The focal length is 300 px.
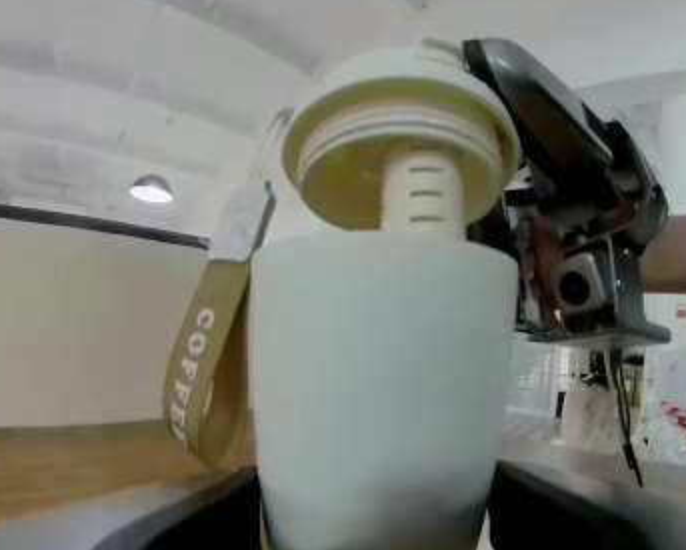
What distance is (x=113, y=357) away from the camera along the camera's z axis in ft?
1.18

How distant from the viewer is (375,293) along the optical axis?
0.05m

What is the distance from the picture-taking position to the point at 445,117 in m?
0.07

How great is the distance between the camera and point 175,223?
19.545ft

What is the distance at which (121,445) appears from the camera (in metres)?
0.28

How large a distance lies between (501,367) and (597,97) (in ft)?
6.81

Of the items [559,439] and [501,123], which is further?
[559,439]

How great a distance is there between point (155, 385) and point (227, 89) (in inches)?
159.32

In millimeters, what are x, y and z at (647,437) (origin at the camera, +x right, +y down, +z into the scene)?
(1879, 951, 1134)

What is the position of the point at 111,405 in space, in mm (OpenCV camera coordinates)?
(-325, 164, 346)

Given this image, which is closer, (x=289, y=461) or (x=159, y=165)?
(x=289, y=461)

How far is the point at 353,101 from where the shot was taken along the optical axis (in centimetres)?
7.7

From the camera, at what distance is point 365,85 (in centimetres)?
7.4

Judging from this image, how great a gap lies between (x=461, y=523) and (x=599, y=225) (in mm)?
156

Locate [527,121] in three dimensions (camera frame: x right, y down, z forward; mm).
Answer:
(63, -58, 92)

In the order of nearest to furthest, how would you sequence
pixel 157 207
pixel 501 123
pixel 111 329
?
pixel 501 123 < pixel 111 329 < pixel 157 207

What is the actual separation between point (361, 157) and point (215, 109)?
4.53m

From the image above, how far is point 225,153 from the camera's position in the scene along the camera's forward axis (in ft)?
14.77

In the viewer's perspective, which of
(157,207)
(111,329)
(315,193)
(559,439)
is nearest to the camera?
(315,193)

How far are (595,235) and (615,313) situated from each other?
4.5 centimetres

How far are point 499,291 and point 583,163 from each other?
3.69 inches

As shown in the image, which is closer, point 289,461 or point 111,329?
point 289,461

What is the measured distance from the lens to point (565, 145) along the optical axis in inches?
3.79
